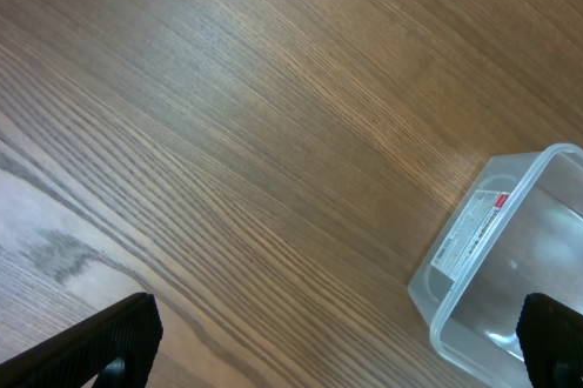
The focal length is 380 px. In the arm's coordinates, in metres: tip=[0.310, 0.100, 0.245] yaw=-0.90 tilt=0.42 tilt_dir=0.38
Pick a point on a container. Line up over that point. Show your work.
Container: pixel (555, 233)
Spot straight below the gripper: (307, 198)
Gap right in the picture ≈ 0.253 m
Gap up in the picture ≈ -0.038 m
Picture right, in the arm's axes = (cos(yaw), sin(yaw)) = (cos(-0.90), sin(-0.90)) = (0.622, -0.783)
Picture up, in the arm's axes = (-sin(yaw), cos(yaw)) = (0.783, 0.622)
Move = gap right · picture right + gap up · picture up = 0.253 · (0.622, -0.783) + (-0.038) · (0.783, 0.622) = (0.128, -0.222) m
Target = tip + move = (0.310, 0.100) + (0.128, -0.222) = (0.438, -0.122) m
Distance to move = √(0.128² + (-0.222)²) = 0.256 m
Already lined up (within 0.02 m)? 0.256 ≥ 0.02, so no
